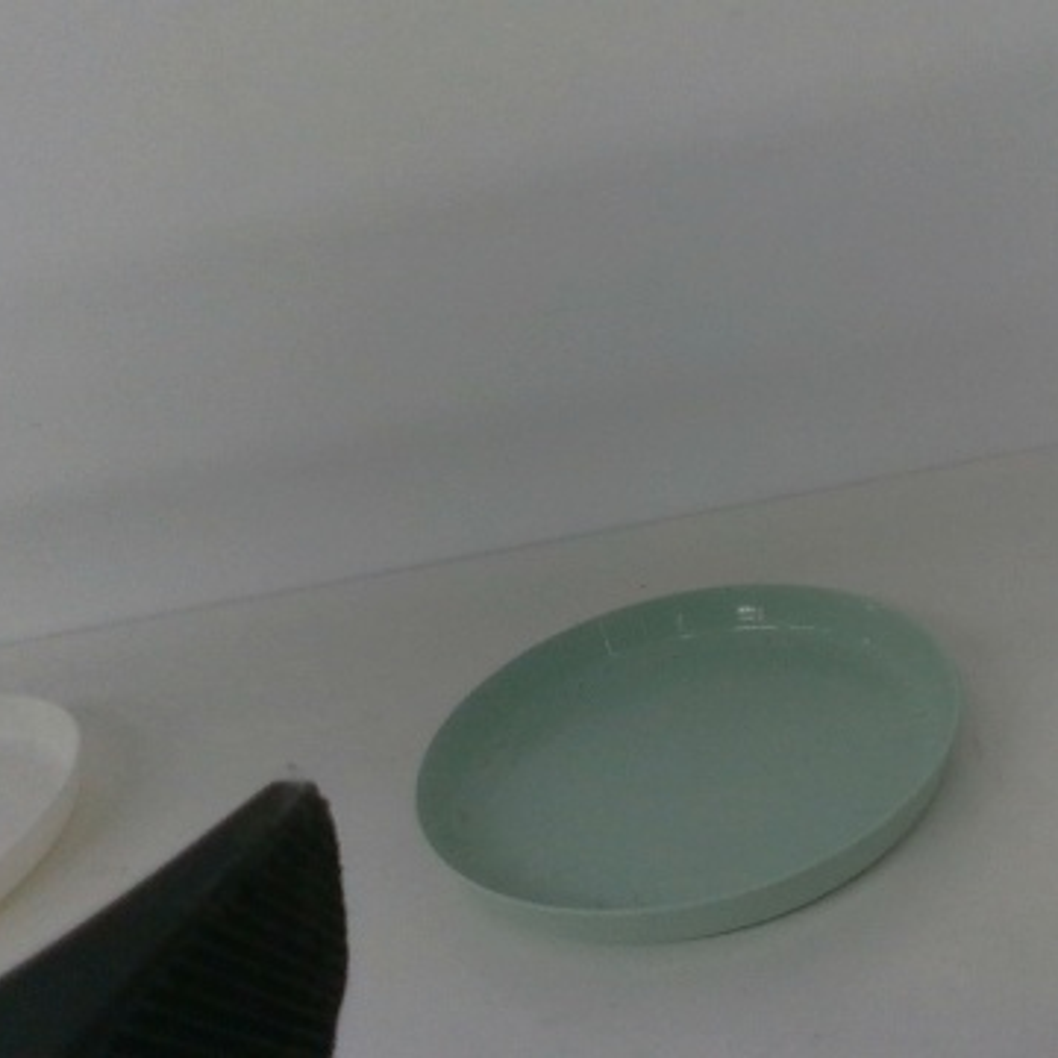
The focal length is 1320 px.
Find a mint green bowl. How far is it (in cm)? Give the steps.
Position in the image: (695, 756)
Endpoints: (425, 832), (961, 698)
Size in the image = sqrt((961 - 425)^2 + (832 - 698)^2) = 552 px
Actual size ≈ 18.1 cm
Depth = focal length * actual size / size in the image = 1320 * 18.1 / 552 = 43.3 cm
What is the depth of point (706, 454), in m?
0.636
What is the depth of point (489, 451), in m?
0.636
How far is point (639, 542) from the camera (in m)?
0.639
